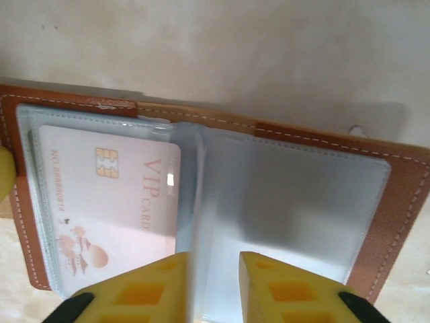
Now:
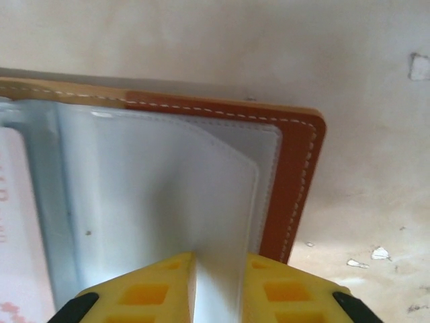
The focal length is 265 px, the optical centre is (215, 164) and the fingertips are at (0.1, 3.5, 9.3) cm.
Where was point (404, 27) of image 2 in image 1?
out of view
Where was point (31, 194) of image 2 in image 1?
[176, 193]
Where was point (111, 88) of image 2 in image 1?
[246, 116]
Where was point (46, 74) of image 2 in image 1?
[197, 103]
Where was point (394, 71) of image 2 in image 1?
out of view
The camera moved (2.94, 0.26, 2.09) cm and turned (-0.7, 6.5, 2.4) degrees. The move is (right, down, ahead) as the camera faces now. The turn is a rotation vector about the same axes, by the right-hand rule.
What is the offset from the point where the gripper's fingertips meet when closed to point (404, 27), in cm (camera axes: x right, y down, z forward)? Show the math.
Match in image 1: out of view, so can't triangulate
Depth ≈ 7.4 cm
Right of the camera = (x - centre x) × depth / focal length = (404 - 215) × 7.4 / 265 = 5.3 cm
Down from the camera = (y - centre y) × depth / focal length = (27 - 164) × 7.4 / 265 = -3.8 cm
Offset = (right, down, depth) - fingertips = (5.3, -3.8, 7.4) - (0.1, 3.5, 9.3) = (5.2, -7.3, -1.9) cm
Between the fingers? no
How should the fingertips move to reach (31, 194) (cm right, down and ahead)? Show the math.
Match in image 1: (176, 193)
Lens distortion: small
With the camera's turn undone = (176, 193) rotated by (0.7, -6.5, -2.4) degrees = (146, 193)
Parallax in x = 146 - 31 = 115 px
Pixels from centre = 146 - 215 = -69 px
Depth = (focal length × move right - pixels from centre × move ahead) / parallax = (265 × 2.94 - (-69) × 2.09) / 115 = (779.1 - (-144.21)) / 115 = 923.31 / 115 = 8.0 cm
Right of the camera = (x - centre x) × depth / focal length = (31 - 215) × 8.0 / 265 = -5.6 cm
Down from the camera = (y - centre y) × depth / focal length = (194 - 164) × 8.0 / 265 = 0.9 cm
Offset = (right, down, depth) - fingertips = (-5.6, 0.9, 8.0) - (0.1, 3.5, 9.3) = (-5.7, -2.6, -1.3) cm
Between the fingers? no
